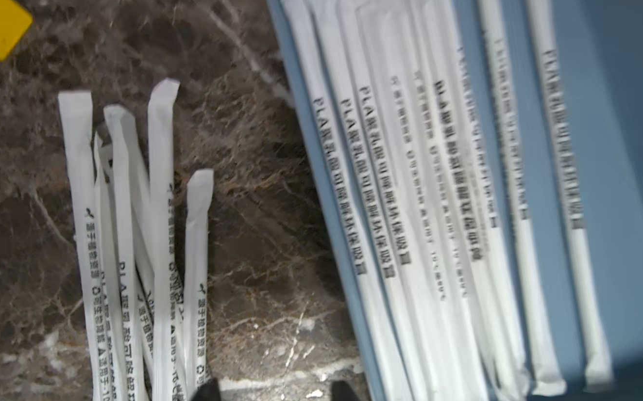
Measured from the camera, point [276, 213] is 18 cm away.
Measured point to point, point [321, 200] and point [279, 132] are 4 cm apart.
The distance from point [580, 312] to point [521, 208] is 6 cm.
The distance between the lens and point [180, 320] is 15 cm.
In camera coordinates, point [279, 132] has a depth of 18 cm.
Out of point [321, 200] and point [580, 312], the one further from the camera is point [580, 312].
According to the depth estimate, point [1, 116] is 16 cm from the camera.
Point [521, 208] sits 19 cm from the camera.
